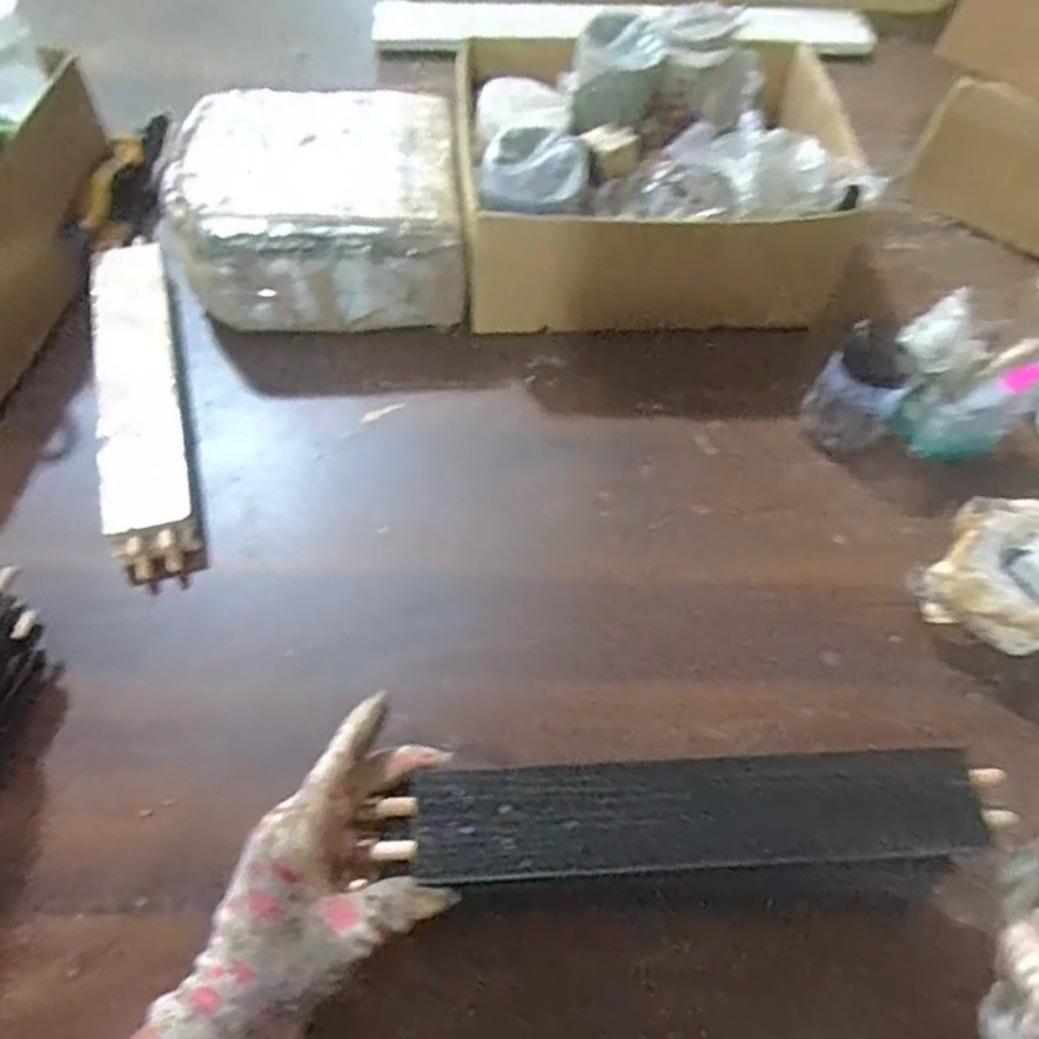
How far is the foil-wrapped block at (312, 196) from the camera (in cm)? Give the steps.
Endpoints: (161, 205), (458, 205)
Physical size ≈ 25.6 cm
Apparent size = 458 - 161 = 297 px
Focal length ≈ 780 px
Depth = focal length · physical size / apparent size = 780 · 25.6 / 297 = 67.2 cm
